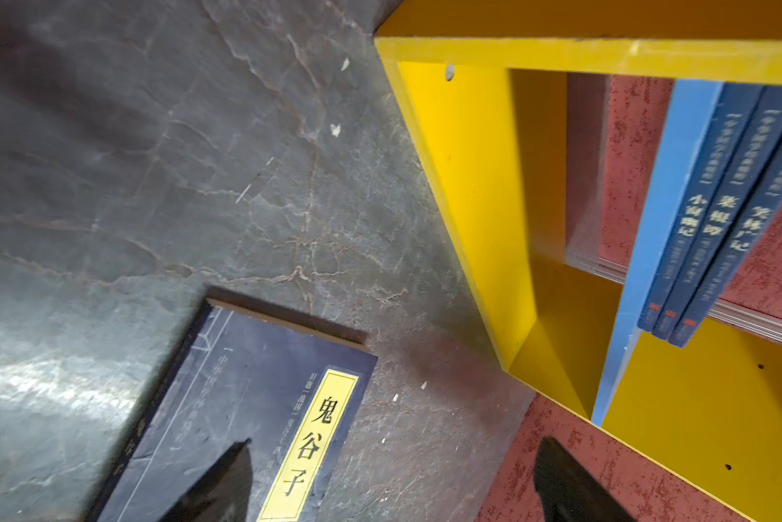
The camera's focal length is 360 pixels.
To close up the packing gap between the gripper and the navy book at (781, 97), which direction should the navy book be pushed, as seen from the camera, left or right?
left
From the wrist camera's view, if the gripper slides right, is it moving toward or away from the navy book?
toward
